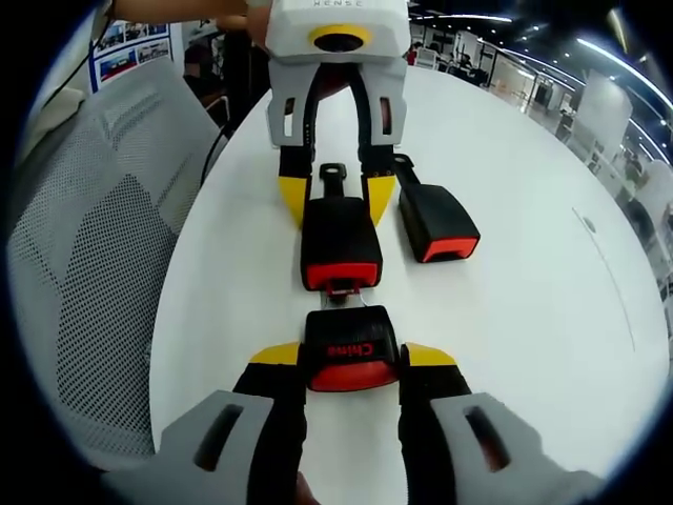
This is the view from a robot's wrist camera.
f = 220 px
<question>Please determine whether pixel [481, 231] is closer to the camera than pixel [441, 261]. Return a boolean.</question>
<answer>False</answer>
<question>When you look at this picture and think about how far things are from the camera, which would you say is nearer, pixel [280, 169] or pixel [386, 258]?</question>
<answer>pixel [280, 169]</answer>
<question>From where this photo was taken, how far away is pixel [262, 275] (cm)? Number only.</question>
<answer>16.0</answer>
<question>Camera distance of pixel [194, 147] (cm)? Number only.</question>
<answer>23.5</answer>
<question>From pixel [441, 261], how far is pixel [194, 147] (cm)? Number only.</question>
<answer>33.0</answer>
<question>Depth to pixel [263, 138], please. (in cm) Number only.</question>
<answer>29.9</answer>
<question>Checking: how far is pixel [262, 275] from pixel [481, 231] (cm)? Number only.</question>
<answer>20.7</answer>
